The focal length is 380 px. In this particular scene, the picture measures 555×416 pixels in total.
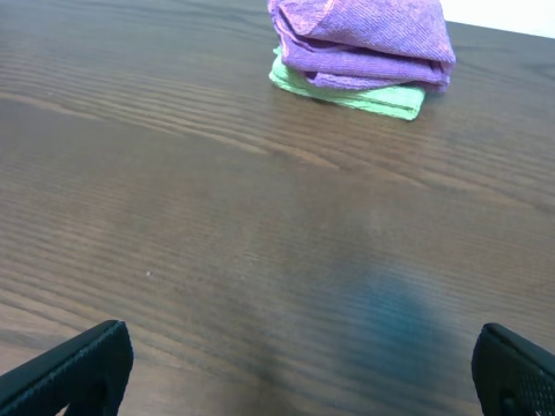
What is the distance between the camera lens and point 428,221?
27.6cm

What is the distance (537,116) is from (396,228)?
9.15 inches

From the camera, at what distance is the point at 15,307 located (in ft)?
0.751

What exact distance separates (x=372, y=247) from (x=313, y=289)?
0.178 ft

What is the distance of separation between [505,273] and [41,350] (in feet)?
0.954

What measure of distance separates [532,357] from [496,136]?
0.331 metres

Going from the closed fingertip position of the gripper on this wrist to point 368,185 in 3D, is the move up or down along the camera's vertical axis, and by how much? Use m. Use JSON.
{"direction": "up", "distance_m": 0.052}

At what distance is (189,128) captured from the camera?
1.118 feet

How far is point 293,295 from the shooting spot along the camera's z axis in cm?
23.6

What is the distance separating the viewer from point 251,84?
1.280ft

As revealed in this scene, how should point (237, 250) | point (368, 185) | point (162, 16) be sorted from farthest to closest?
1. point (162, 16)
2. point (368, 185)
3. point (237, 250)

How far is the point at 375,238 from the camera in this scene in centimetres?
26.5

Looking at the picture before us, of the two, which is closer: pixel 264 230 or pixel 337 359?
pixel 337 359

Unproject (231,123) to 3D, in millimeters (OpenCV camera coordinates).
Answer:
(-41, -78, 347)

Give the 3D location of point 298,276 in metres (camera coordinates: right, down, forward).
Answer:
(0.014, 0.045, 0.245)

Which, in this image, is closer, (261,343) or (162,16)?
(261,343)

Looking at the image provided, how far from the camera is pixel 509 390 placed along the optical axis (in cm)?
7.7

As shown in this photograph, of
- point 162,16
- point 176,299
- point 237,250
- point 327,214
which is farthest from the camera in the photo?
point 162,16

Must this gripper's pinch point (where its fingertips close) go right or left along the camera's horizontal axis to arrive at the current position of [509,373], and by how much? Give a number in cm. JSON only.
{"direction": "right", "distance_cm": 4.5}

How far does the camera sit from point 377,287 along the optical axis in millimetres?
240

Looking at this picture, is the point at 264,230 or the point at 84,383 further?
the point at 264,230

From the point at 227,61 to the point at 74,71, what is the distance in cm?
15.7

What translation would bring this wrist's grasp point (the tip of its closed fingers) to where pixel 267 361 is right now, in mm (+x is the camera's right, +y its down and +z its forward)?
(-10, 52, 114)

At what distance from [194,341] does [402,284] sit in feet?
0.440

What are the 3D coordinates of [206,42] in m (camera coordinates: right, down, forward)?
(-0.083, -0.195, 0.446)

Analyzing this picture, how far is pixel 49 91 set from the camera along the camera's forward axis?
37.4 centimetres

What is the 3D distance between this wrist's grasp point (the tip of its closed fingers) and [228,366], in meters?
0.128
